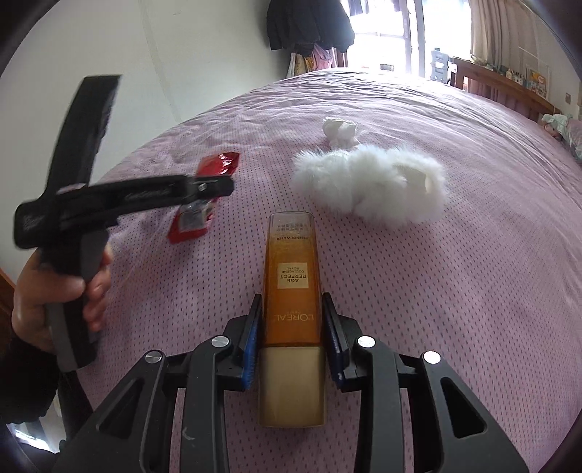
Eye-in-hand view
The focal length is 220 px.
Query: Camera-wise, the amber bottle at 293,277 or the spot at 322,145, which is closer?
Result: The amber bottle at 293,277.
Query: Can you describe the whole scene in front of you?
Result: A wide surface covered in purplish-grey fabric fills most of the view, with an amber container between black jaws in the foreground and a puffy white item behind it. On the left, a person's hand holds another black gripper device near a red object. A bright window and a hanging dark garment are in the background.
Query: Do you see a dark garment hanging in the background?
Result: Yes, a dark garment is hanging near the back wall.
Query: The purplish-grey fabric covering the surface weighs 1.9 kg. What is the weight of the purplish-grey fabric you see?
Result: 1.9 kg
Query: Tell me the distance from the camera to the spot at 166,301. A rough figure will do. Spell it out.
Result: Fourteen centimetres.
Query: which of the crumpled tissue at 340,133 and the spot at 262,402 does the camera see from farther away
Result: The crumpled tissue at 340,133.
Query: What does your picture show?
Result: It shows black gripper jaws around an amber container above a purplish-grey cloth surface, with a white fluffy-looking item and a red object nearby.
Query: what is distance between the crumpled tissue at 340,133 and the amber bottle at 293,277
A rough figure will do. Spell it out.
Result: Eighteen centimetres.
